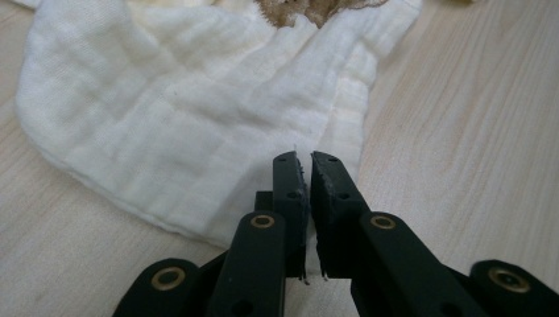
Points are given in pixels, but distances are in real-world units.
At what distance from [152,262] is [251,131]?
57 mm

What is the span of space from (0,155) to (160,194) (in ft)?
0.199

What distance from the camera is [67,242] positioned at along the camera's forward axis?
97 mm

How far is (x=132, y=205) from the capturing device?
101mm

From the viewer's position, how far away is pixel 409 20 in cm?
14.9

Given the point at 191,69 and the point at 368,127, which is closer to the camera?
the point at 191,69

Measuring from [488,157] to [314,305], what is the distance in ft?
0.351

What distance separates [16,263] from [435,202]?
0.157m

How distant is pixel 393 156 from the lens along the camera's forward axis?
127mm

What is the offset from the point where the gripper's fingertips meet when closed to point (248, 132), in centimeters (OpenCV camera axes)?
(-2.1, -1.7, -1.2)

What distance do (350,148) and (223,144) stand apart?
0.171ft

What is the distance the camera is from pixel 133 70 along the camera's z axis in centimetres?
9.8

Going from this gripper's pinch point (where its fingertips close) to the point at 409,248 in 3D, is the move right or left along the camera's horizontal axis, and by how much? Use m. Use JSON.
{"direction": "right", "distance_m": 0.017}

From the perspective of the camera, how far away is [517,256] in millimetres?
122

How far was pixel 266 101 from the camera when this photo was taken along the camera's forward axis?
0.104m

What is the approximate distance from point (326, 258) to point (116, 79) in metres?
0.088

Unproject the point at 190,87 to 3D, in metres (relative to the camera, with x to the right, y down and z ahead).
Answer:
(-0.032, -0.025, 0.102)

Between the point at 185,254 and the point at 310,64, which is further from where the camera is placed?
the point at 310,64

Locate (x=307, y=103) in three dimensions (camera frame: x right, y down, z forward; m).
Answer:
(0.011, -0.021, 0.109)

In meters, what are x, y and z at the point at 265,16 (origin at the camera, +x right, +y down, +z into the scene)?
(-0.007, -0.069, 0.138)

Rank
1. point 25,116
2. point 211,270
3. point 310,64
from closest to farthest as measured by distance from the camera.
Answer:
point 211,270 → point 25,116 → point 310,64

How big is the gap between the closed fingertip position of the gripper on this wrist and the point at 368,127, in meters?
0.041

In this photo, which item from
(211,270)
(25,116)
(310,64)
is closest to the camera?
(211,270)

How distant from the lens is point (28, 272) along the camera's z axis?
0.093 metres

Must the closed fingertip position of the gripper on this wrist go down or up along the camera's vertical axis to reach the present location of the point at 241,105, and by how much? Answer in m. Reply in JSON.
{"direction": "up", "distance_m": 0.026}

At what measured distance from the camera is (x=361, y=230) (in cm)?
6.6

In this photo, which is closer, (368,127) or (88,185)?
(88,185)
